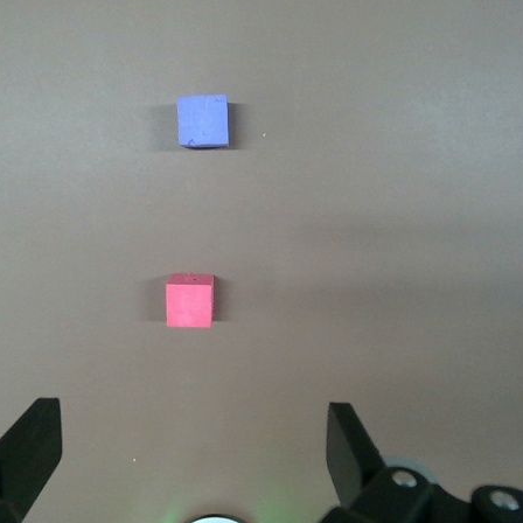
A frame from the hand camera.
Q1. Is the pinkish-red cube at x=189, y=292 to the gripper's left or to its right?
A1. Left.

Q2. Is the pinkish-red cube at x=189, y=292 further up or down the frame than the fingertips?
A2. Up.

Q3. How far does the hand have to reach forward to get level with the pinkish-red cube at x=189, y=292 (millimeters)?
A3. Around 435 mm.

